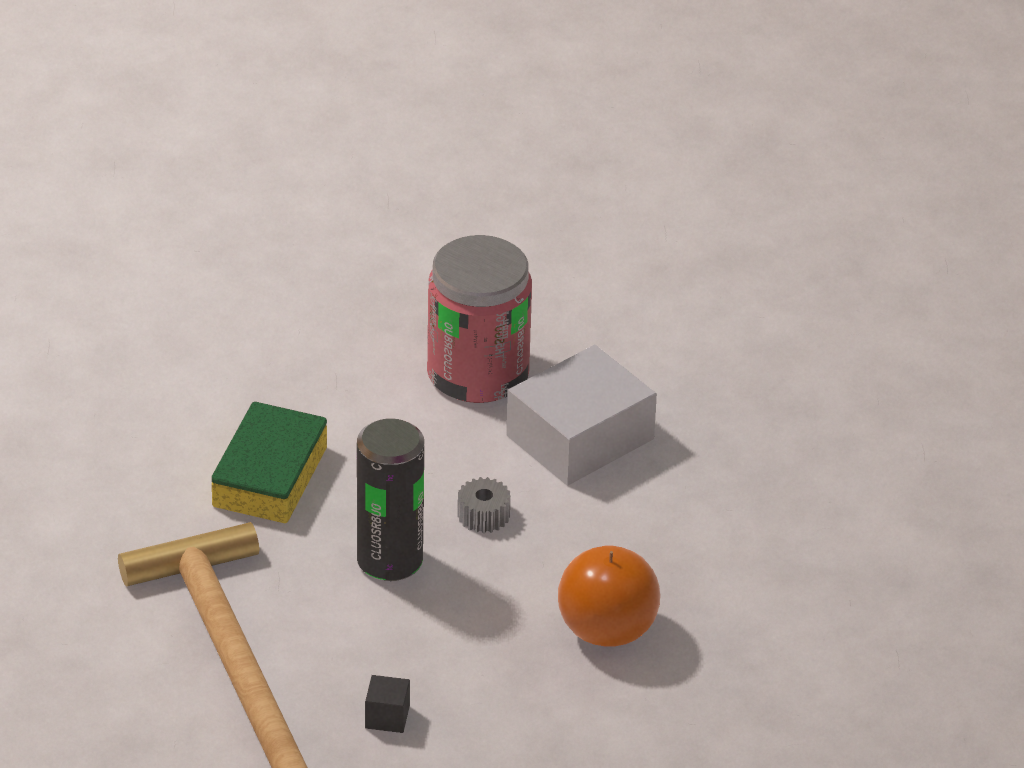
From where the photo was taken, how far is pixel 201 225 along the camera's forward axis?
3710 millimetres

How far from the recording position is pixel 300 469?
3.424 metres

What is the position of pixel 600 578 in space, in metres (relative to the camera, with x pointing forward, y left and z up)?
(3.279, -0.069, -0.151)

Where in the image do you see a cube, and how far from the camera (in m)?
(387, 703), 3.229 m

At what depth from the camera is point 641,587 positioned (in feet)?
10.773

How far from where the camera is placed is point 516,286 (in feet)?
11.387

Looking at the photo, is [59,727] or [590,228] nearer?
[59,727]

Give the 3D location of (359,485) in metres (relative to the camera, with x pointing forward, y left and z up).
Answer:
(3.322, 0.120, -0.080)

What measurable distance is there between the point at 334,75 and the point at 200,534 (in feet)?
2.140

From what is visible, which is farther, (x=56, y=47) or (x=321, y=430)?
(x=56, y=47)

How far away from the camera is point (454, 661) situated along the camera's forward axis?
3.307 m

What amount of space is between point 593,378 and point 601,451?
6.3 centimetres

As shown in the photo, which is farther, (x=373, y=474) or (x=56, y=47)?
(x=56, y=47)

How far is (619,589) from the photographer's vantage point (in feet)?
10.747

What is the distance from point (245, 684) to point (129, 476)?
284mm

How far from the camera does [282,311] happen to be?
11.889ft

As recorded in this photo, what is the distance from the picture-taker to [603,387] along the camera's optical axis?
3.479 metres

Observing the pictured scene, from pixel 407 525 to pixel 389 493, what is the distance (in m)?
0.040

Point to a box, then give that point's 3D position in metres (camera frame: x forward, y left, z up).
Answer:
(581, 414), at (3.453, -0.057, -0.025)
